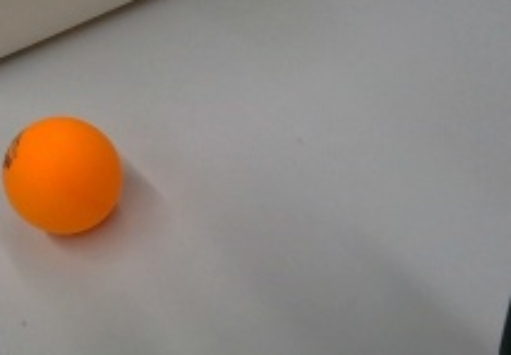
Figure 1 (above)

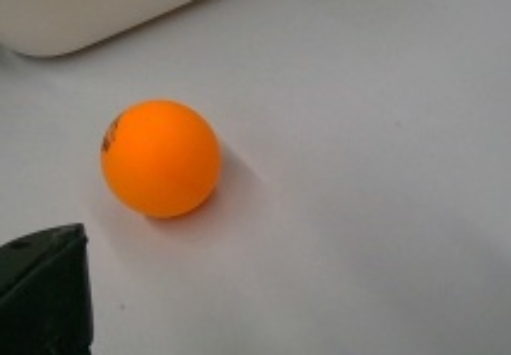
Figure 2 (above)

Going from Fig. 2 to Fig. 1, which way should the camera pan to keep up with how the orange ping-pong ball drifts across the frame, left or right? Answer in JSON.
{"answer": "left"}
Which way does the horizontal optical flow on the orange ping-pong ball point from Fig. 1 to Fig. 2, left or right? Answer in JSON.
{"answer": "right"}
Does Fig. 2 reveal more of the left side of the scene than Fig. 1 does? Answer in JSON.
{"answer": "yes"}
